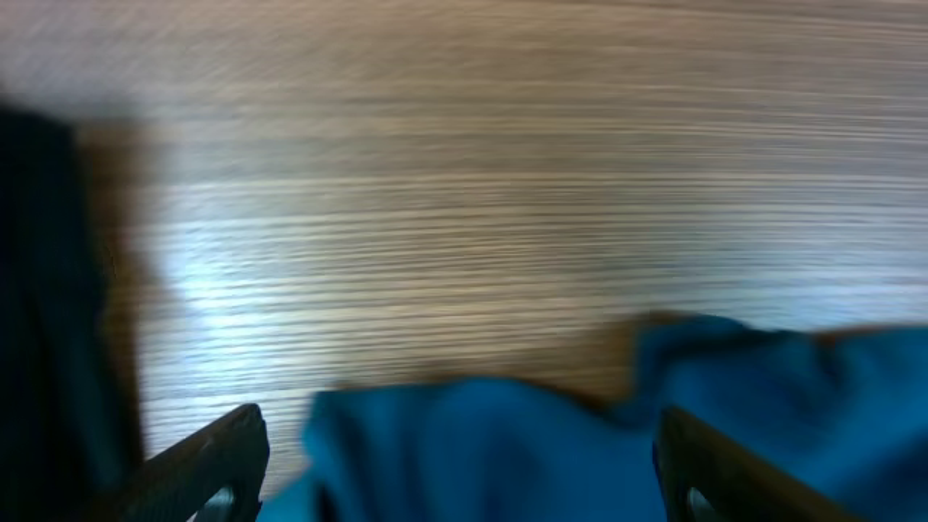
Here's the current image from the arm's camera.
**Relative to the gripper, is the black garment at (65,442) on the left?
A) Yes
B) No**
A) Yes

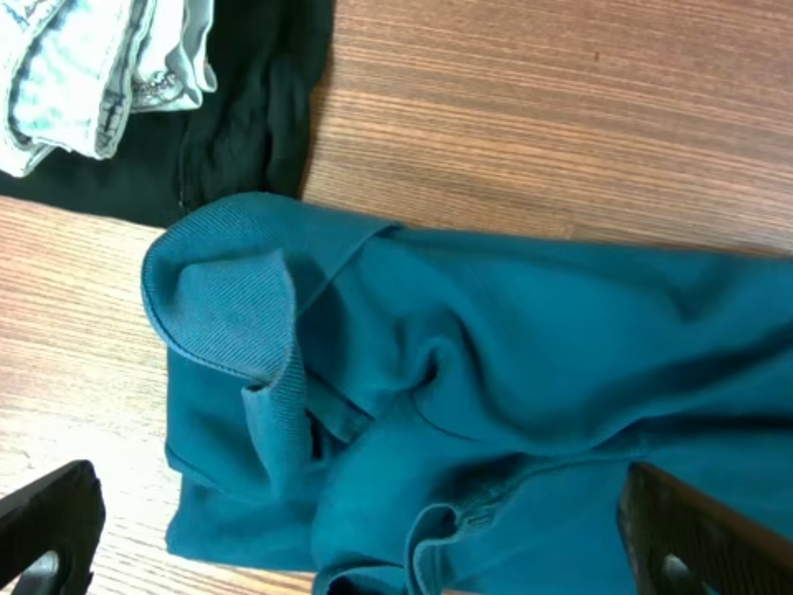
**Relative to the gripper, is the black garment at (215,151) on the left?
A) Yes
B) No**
A) Yes

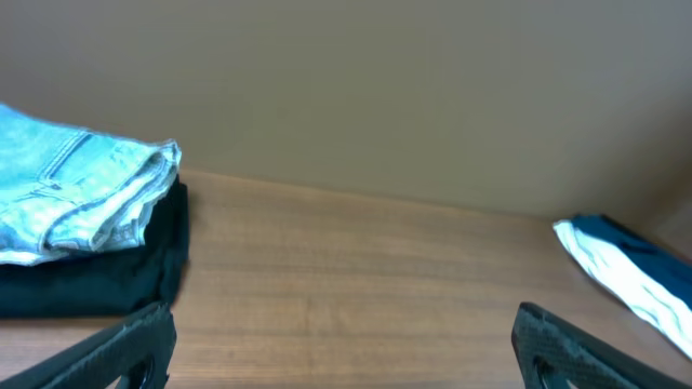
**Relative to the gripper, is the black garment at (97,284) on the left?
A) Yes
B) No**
A) Yes

